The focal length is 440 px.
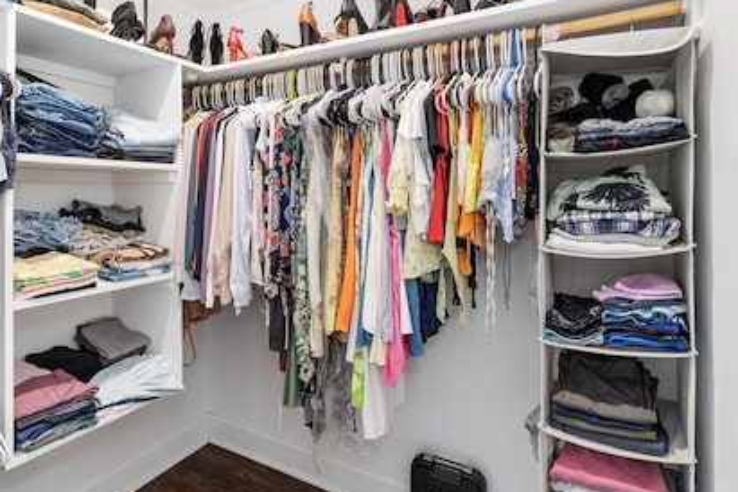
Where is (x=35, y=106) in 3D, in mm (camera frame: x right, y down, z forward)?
(-1009, -418, 1167)

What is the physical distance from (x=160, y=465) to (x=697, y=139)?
236 cm

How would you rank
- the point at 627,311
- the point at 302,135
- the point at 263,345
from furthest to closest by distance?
the point at 263,345 → the point at 302,135 → the point at 627,311

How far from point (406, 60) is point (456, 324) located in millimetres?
982

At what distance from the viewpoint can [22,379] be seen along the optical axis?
4.45ft

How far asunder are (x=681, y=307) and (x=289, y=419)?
1.60 metres

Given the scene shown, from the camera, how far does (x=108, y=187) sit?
1.74 m

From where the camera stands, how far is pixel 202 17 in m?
2.09

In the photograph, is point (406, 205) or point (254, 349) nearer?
point (406, 205)

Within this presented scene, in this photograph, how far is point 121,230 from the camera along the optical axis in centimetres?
163

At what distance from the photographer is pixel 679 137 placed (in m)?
1.11

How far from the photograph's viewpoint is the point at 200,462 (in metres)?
2.17

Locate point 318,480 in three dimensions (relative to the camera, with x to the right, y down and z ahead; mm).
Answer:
(-248, 1018, 2075)

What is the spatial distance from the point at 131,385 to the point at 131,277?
0.39 metres

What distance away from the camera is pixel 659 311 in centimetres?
116

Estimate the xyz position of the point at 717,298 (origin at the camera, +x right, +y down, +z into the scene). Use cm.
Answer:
(73, 10, 108)

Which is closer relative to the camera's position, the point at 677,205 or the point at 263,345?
the point at 677,205

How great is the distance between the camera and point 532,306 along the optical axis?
1633 mm

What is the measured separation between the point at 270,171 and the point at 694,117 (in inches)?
45.7

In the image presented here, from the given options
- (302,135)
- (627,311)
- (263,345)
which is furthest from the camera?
(263,345)

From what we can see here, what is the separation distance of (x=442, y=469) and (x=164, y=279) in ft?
4.07

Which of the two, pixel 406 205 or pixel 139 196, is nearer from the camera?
pixel 406 205

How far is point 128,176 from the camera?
1.69 metres
